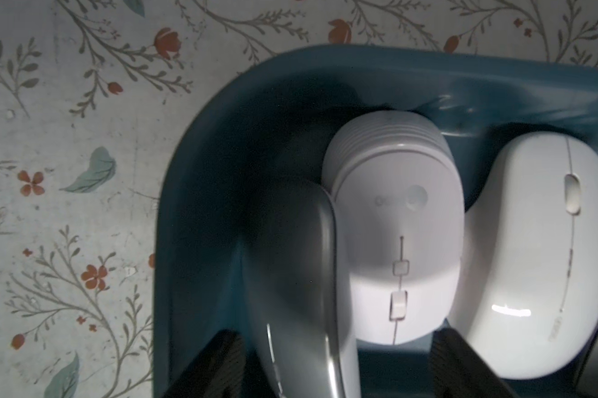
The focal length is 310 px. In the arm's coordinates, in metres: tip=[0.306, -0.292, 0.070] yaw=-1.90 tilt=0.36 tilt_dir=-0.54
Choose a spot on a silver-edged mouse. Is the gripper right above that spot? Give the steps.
Silver-edged mouse: at (302, 299)
Going straight down, the gripper lands at: (331, 330)
Gap right in the image ≈ -0.009 m
Gap up in the image ≈ 0.008 m
Image right, in the arm's axes = (cos(yaw), sin(yaw)) = (cos(-1.90), sin(-1.90)) = (-0.323, -0.946)
Image up, in the arm's axes = (-sin(yaw), cos(yaw)) = (0.946, -0.323)
Move = gap right × image right + gap up × image up = -0.009 × (-0.323, -0.946) + 0.008 × (0.946, -0.323) = (0.010, 0.006) m
Goal = tip + move = (0.306, -0.292) + (0.010, 0.006) = (0.316, -0.286) m
Length of the move = √(0.010² + 0.006²) = 0.012 m
Lined up (within 0.02 m)? 0.012 < 0.02, so yes
